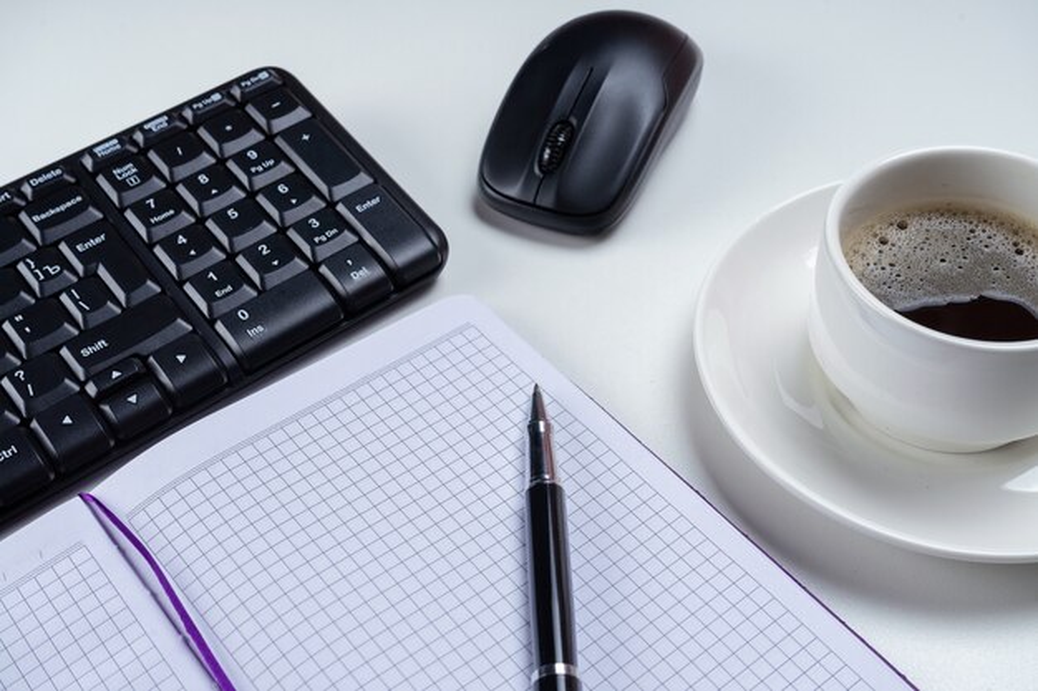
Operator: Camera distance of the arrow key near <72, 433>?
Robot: 0.55 metres.
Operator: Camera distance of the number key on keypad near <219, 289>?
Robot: 0.58 metres.
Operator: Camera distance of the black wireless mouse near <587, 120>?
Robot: 0.63 metres.
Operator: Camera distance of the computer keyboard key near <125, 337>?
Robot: 0.57 metres.
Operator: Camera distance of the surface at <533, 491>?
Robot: 0.53 metres.
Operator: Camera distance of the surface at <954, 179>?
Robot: 0.56 metres.
